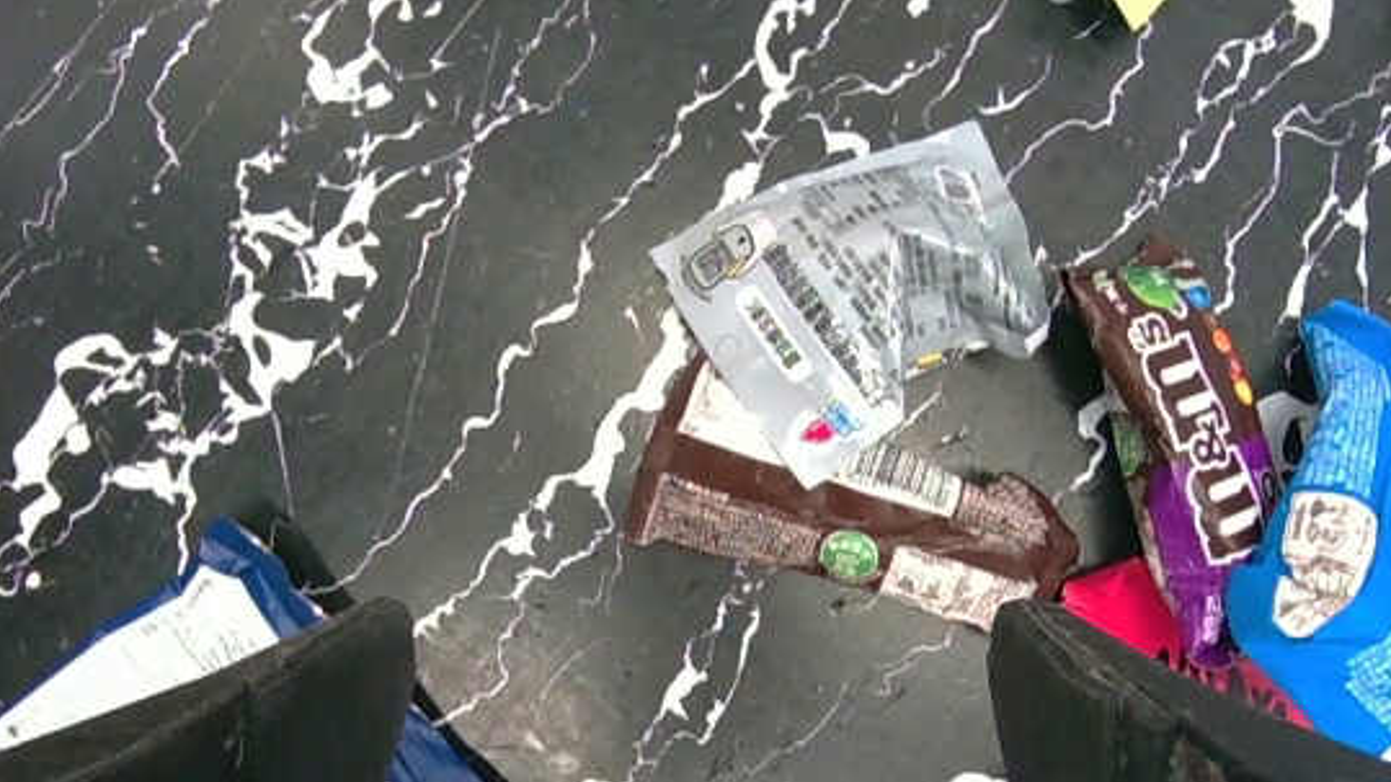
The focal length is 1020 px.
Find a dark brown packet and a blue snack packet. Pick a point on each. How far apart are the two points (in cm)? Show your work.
Dark brown packet: at (723, 499), depth ≈ 28.4 cm
Blue snack packet: at (1327, 597), depth ≈ 25.2 cm
Gap in the image plane ≈ 15.4 cm
Depth gap = 28.4 - 25.2 = 3.2 cm
Straight-line distance = √(gap in the image plane² + depth gap²) = √(15.4² + 3.2²) = 15.7 cm
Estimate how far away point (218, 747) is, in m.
0.091
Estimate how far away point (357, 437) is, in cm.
29.8
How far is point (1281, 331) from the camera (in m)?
0.311
